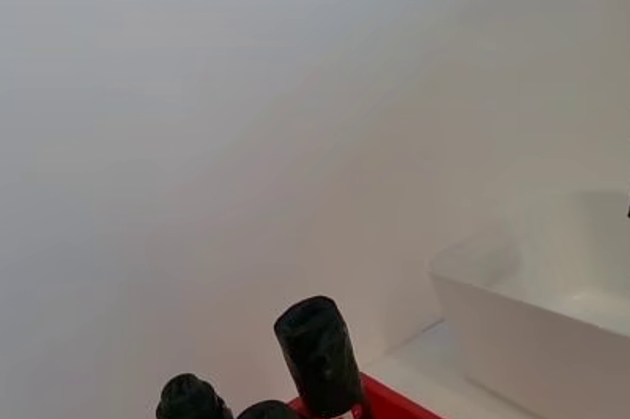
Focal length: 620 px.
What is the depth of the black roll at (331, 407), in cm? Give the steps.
Physical span ≈ 3.8 cm
Opposite edges: (311, 416), (364, 395)
Span in pixels = sqrt((364 - 311)^2 + (416 - 395)^2) = 57 px
Distance = focal length * physical span / span in pixels = 620 * 3.8 / 57 = 41.3 cm
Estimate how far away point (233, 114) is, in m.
0.511
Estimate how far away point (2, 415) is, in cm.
46.5
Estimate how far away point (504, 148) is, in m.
0.653
